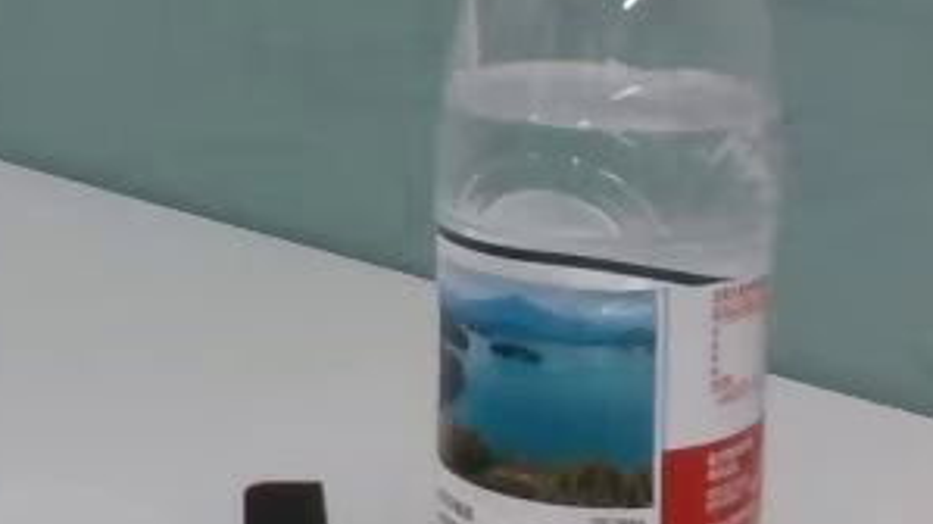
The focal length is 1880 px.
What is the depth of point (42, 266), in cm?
82.3
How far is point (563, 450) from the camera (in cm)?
34.0
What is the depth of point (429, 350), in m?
0.701
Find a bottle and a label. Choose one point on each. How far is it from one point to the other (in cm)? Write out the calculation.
Bottle: pixel (610, 132), depth ≈ 32.8 cm
Label: pixel (600, 394), depth ≈ 33.6 cm
Offset in the image plane ≈ 4.6 cm
Depth offset = 33.6 - 32.8 = 0.8 cm
Straight-line distance = √(offset in the image plane² + depth offset²) = √(4.6² + 0.8²) = 4.7 cm
